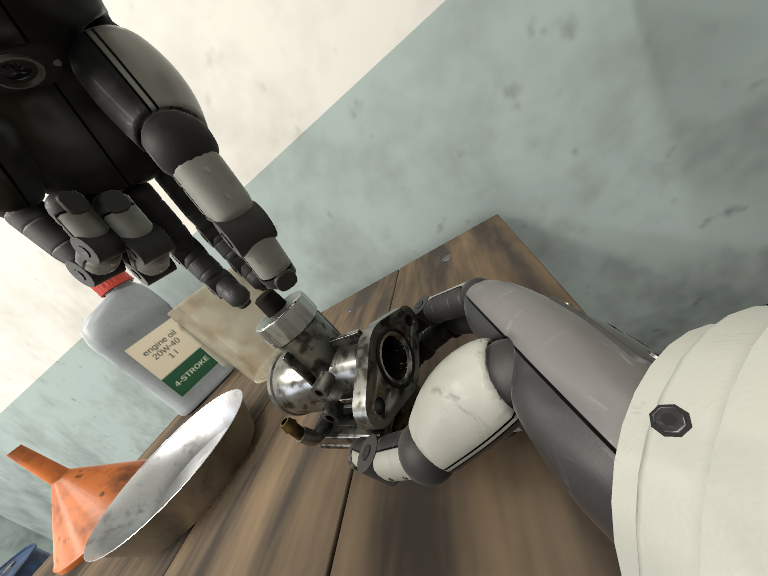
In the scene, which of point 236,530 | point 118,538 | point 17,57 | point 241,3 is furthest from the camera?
point 241,3

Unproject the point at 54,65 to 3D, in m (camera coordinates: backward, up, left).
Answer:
(-0.077, 0.062, 0.093)

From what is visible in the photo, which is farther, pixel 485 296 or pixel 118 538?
pixel 118 538

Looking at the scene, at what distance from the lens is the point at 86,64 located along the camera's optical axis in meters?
0.075

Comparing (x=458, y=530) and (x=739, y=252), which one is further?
(x=739, y=252)

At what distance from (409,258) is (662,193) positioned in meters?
0.329

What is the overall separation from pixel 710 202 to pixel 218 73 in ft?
2.095

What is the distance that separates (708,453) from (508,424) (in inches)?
1.71

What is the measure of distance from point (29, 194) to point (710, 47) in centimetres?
53.1

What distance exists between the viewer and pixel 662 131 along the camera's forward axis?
1.037 ft

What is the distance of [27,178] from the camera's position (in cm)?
8.9

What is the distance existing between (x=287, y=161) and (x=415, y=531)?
0.422m

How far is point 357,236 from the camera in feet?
1.410

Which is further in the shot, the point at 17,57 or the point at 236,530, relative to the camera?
the point at 236,530

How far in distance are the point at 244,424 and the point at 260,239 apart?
0.801 ft

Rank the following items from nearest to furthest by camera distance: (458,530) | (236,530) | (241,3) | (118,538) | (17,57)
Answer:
(17,57), (458,530), (236,530), (118,538), (241,3)

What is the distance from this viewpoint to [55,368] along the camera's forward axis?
0.725m

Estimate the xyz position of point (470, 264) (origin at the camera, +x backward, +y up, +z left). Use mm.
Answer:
(-298, 25, -94)

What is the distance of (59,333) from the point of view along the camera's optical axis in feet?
2.141

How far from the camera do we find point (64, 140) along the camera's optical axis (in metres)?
0.093

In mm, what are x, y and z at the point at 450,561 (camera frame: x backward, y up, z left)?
(-107, -106, -26)

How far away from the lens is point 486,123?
337 mm

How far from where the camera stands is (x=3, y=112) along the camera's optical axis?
0.255 feet
